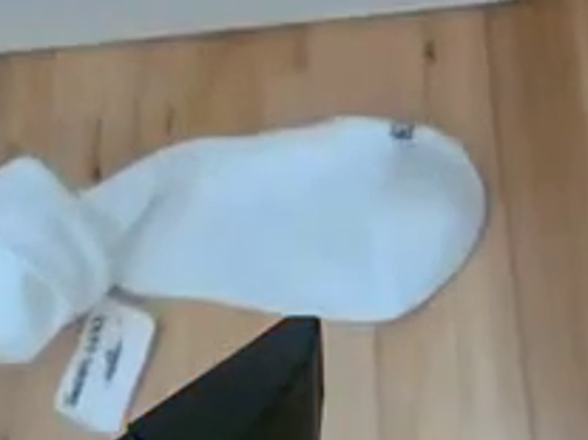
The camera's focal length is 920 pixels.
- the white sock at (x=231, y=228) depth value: 37.3 cm.
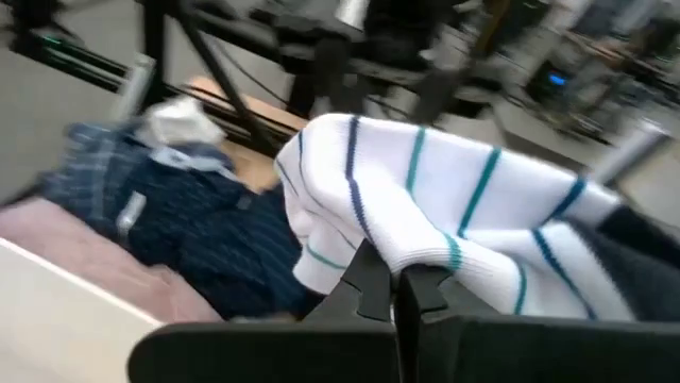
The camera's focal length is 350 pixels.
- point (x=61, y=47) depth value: 64.9 cm.
